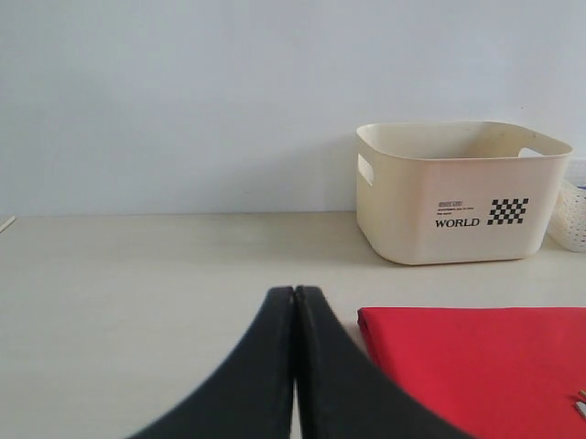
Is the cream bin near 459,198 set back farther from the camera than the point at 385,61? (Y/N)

N

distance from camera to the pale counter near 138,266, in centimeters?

56.6 centimeters

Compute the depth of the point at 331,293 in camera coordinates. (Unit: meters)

0.513 meters

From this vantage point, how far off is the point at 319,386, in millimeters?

73 millimeters

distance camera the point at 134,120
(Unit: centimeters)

64.3 centimeters

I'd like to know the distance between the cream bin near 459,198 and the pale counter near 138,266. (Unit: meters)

0.397 meters

